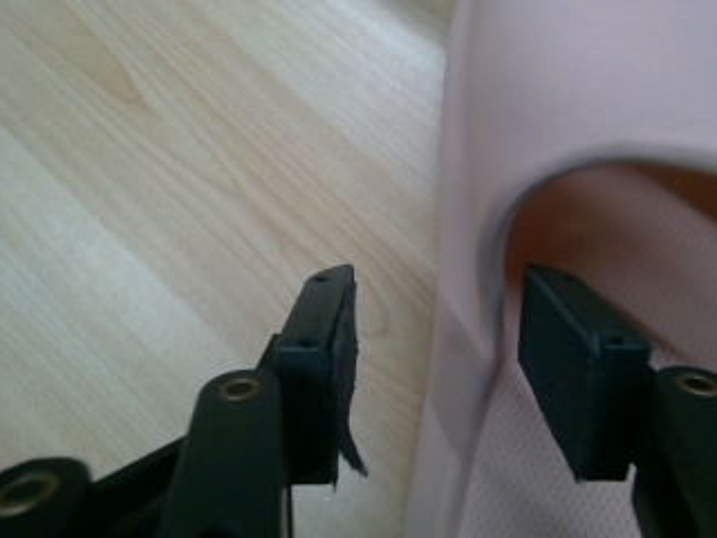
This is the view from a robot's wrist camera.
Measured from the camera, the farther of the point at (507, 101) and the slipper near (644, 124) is the point at (507, 101).
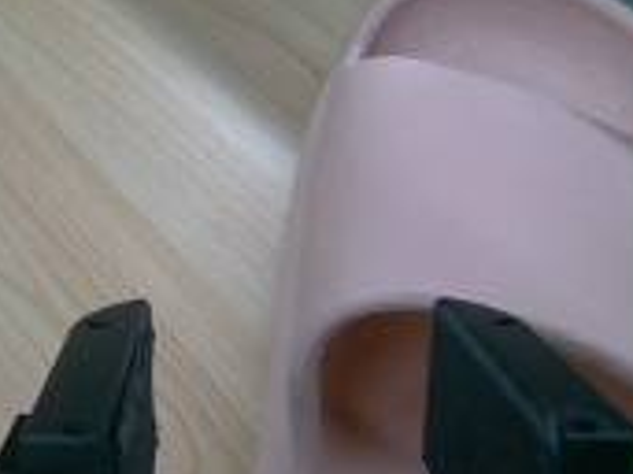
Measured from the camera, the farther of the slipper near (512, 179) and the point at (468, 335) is the slipper near (512, 179).
